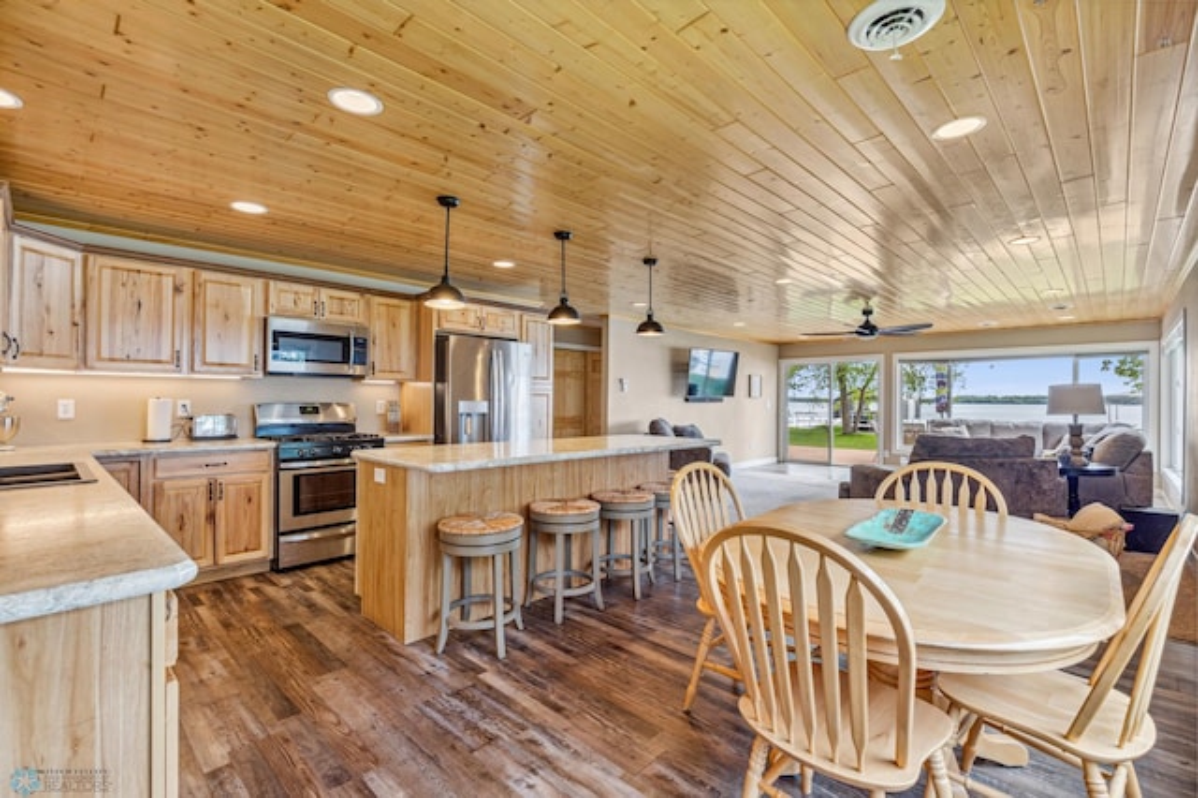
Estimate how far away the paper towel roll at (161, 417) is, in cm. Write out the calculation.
Edge pixels: (161, 397), (158, 442)
Actual size: about 30.9 cm
Size in pixels = sqrt((161 - 158)^2 + (442 - 397)^2) = 45 px
Focal length: about 550 px
Depth = focal length * actual size / size in pixels = 550 * 30.9 / 45 = 377.7 cm
